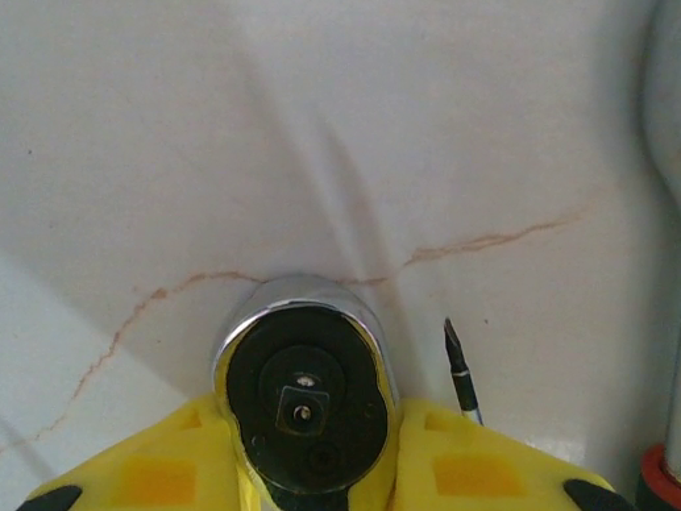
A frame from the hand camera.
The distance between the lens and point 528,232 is 85 millimeters.
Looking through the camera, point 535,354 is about 91 millimeters away.
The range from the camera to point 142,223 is 83 millimeters.
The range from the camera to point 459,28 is 76 millimeters.
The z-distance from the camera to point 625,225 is 85 millimeters.
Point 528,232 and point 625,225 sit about 15 millimeters from each other.
